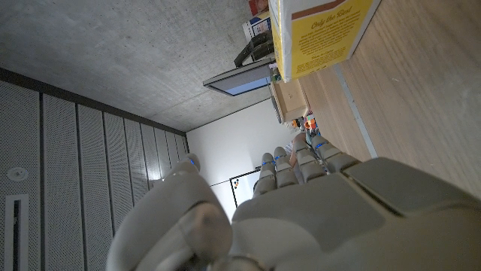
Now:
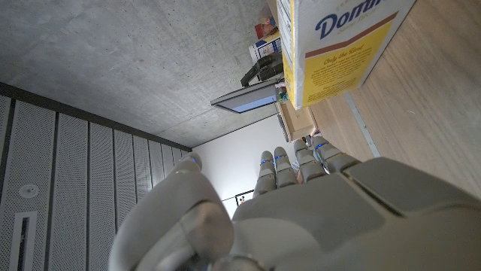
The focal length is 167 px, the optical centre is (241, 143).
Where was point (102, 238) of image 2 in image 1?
[98, 219]
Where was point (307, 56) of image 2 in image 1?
[293, 18]
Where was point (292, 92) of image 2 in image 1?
[281, 62]
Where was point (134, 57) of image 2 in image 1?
[121, 33]
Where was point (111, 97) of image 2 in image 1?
[98, 77]
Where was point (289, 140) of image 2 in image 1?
[282, 121]
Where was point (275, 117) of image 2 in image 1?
[270, 100]
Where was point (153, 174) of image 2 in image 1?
[147, 158]
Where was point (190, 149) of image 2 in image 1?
[184, 133]
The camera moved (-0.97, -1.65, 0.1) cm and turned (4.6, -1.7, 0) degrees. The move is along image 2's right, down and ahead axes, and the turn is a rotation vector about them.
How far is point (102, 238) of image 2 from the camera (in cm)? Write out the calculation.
In image 1: (98, 219)
Lens distortion: small, but non-square pixels can throw off triangulation
Depth by eye ≈ 121.4 cm
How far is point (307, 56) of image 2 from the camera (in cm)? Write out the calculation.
In image 1: (293, 18)
Lens distortion: small, but non-square pixels can throw off triangulation
Depth by eye ≈ 15.3 cm
